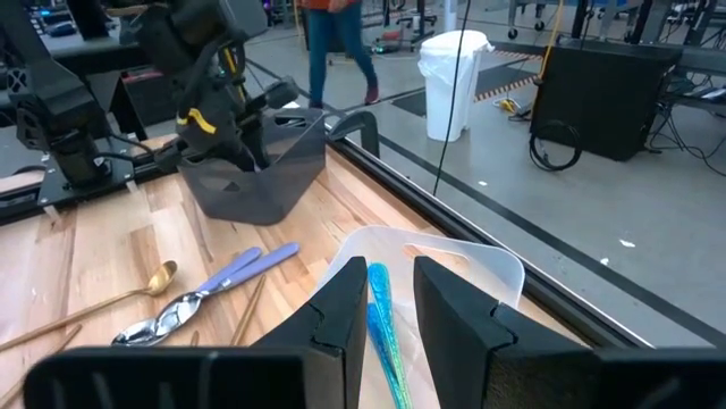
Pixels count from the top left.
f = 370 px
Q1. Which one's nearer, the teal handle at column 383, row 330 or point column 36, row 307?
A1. the teal handle at column 383, row 330

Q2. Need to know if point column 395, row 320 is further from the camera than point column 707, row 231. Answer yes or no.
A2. no

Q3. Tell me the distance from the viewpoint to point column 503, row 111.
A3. 269.7 cm

